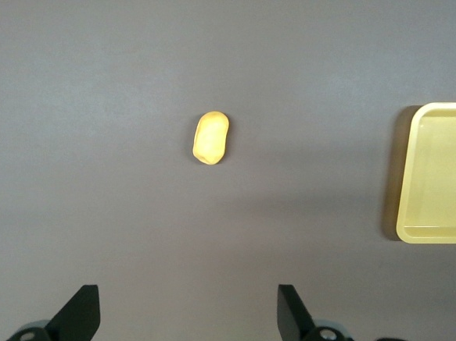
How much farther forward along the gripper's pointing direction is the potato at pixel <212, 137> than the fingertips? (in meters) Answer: 0.370 m
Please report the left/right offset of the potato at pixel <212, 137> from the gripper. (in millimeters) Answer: right: 17 mm
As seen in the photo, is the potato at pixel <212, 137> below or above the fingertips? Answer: above
